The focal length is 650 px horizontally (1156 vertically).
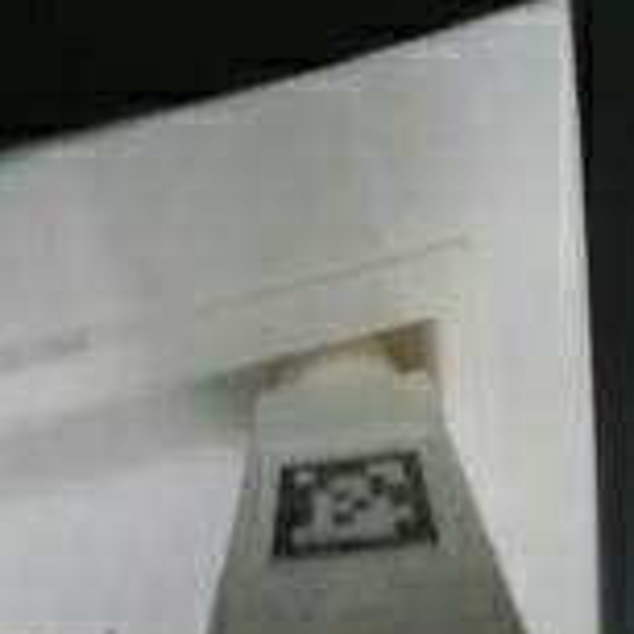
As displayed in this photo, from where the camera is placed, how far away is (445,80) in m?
0.112

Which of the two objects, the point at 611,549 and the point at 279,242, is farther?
the point at 611,549

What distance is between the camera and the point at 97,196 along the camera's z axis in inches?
4.48

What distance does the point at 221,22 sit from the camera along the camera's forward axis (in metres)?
0.138

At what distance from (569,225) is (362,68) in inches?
1.54

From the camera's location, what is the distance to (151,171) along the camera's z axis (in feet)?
0.372

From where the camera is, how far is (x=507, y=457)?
117mm

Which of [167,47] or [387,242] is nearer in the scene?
[387,242]

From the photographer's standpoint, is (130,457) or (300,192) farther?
(130,457)

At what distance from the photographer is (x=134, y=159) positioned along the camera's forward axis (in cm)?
11.3

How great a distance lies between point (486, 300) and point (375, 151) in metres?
0.025

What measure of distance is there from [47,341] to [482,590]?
3.28 inches

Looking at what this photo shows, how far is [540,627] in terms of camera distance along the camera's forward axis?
12.0cm

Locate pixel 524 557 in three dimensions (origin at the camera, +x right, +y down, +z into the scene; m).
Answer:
(0.038, 0.025, 0.119)

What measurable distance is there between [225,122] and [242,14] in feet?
0.099

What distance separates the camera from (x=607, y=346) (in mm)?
144

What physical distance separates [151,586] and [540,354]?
0.089m

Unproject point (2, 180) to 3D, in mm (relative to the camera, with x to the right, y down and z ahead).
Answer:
(-53, -13, 114)

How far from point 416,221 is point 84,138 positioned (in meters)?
0.057

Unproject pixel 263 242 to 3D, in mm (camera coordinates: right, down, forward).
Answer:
(-9, -7, 115)

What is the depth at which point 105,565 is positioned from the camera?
14.7cm
